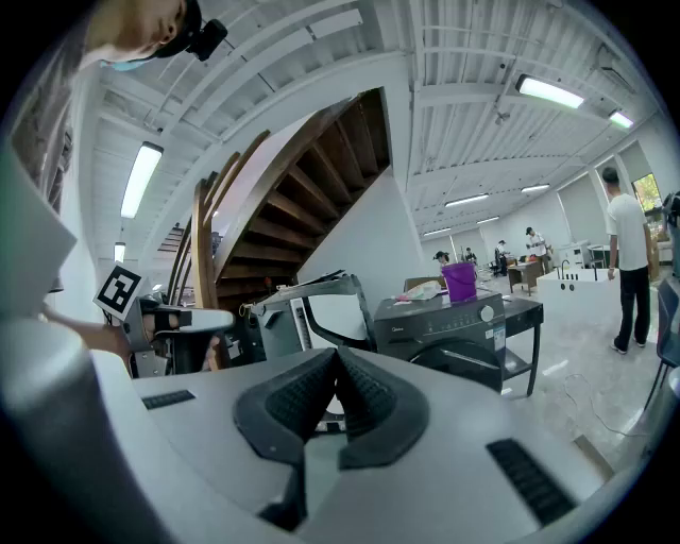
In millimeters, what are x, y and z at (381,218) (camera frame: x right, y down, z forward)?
(531, -708, 2054)

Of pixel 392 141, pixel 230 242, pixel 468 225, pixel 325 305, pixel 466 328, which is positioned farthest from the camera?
pixel 468 225

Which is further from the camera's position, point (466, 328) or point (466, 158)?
point (466, 158)

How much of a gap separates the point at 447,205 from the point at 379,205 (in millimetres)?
2127

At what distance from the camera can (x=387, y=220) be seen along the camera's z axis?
6.701 feet

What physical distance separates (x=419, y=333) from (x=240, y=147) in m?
1.863

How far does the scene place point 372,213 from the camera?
6.808 feet

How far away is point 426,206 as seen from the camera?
344.6 cm

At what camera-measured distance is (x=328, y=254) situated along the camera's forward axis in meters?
2.215

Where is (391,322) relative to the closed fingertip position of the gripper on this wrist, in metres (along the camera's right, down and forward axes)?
(0.221, 0.169, 0.559)

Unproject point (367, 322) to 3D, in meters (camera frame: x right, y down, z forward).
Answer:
(0.170, 0.349, 1.062)

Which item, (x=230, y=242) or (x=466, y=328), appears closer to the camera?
(x=466, y=328)

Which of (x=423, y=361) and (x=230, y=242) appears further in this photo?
(x=230, y=242)

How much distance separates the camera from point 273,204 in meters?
1.220

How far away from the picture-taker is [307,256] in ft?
7.535

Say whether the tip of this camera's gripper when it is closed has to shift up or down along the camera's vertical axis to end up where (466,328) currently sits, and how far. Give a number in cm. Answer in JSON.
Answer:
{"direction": "down", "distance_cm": 18.7}

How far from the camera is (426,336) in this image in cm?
60.9

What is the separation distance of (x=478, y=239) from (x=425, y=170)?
2658 millimetres

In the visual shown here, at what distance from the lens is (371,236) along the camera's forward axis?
6.843ft

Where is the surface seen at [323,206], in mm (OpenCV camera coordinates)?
(-212, -739, 1756)

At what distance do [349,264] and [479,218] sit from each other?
374.4 cm

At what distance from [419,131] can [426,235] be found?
293.2 cm

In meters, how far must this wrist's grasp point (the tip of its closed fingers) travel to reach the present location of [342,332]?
0.833

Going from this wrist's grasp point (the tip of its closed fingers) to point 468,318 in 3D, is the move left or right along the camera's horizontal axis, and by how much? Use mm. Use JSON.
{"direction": "right", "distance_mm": 531}

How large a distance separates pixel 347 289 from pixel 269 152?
4.157 ft

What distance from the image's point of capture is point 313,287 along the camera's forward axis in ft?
3.145

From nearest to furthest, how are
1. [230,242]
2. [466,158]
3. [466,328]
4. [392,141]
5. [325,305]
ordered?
[466,328] < [325,305] < [230,242] < [392,141] < [466,158]
